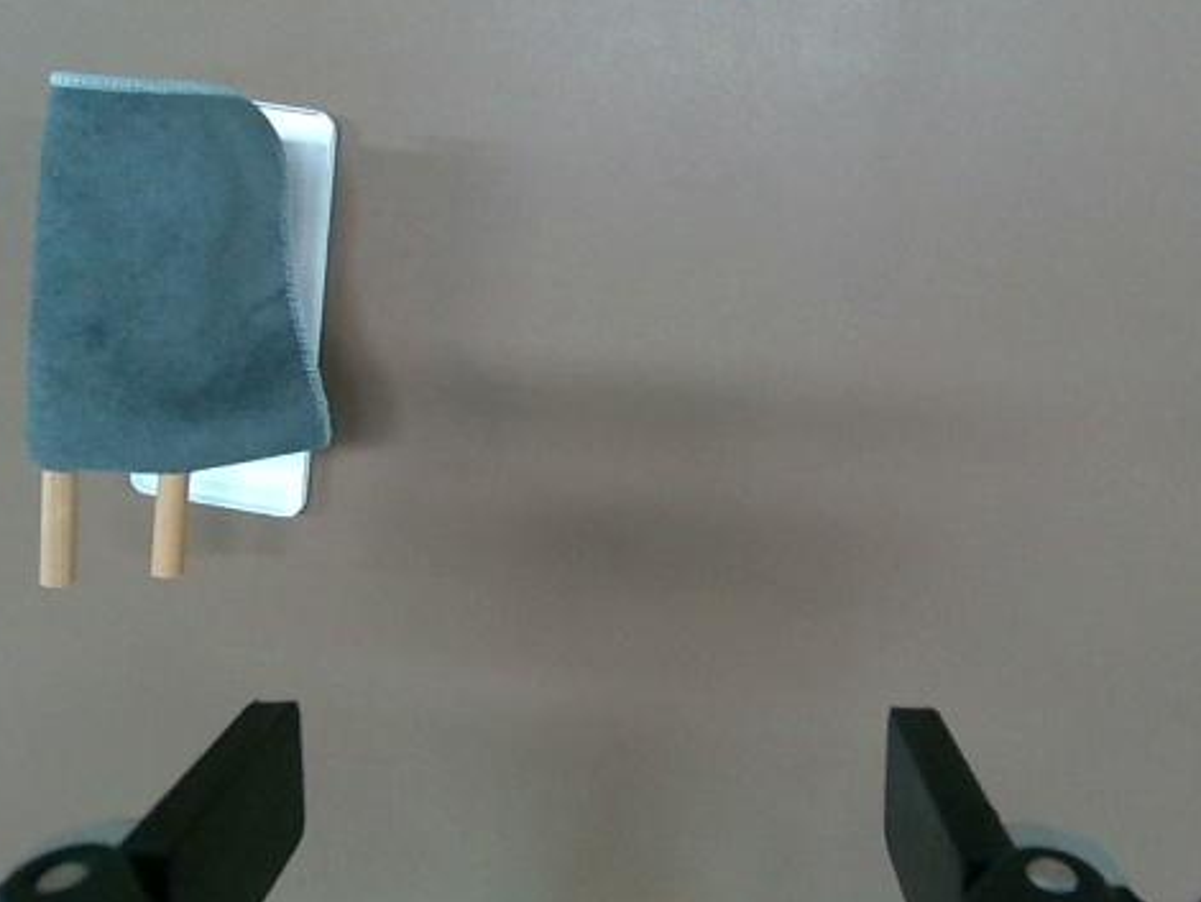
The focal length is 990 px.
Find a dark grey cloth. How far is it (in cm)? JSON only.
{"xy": [175, 364], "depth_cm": 46.5}
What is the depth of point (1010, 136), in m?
0.531
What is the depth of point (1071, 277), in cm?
54.3
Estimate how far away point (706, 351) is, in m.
0.561
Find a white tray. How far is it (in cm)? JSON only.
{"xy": [264, 486], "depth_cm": 58.0}
